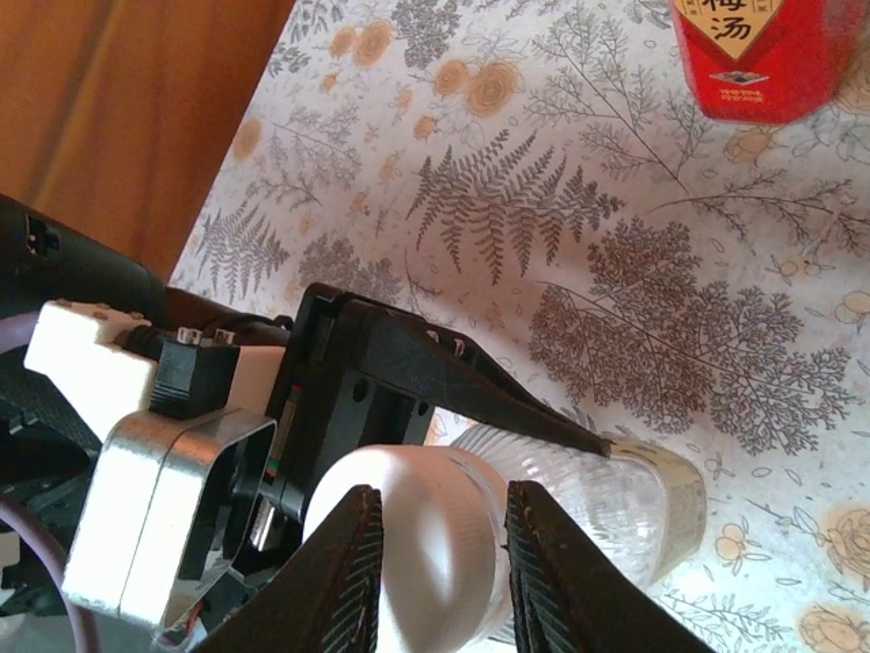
If you widened the canvas to add room next to the white cap near x=445, y=591 on the side away from the red bottle near x=766, y=61, which edge would you extend, right or left? Format: JSON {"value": "left"}
Of the red bottle near x=766, y=61 or the white cap near x=445, y=591, which would a right-moving sweep hit last? Format: JSON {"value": "the red bottle"}
Were both items moved onto the same ray from the camera without changing their distances, which would be the occluded one, the white cap near x=445, y=591 or the red bottle near x=766, y=61? Format: JSON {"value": "the red bottle"}
If the red bottle near x=766, y=61 and the white cap near x=445, y=591 were slid sideways until both sat on one line of sight from the camera, which would be hidden behind the other, the white cap near x=445, y=591 or the red bottle near x=766, y=61? Format: JSON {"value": "the red bottle"}
